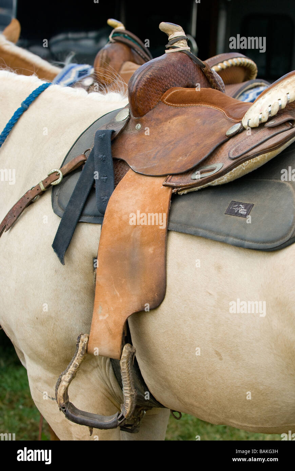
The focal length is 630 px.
Give the depth of the black nylon strap at pixel (82, 194) relative to the camera. Tell me briefly. The black nylon strap at pixel (82, 194) appears at a camera distance of 1.34m.
the depth at the stirrup at pixel (94, 419)? Tell me briefly. The camera sees the stirrup at pixel (94, 419) at a depth of 1.34m.
What is the distance between the camera and the spot at (144, 234)? Tell me briefly. Looking through the camera, the spot at (144, 234) is about 1.24m away.
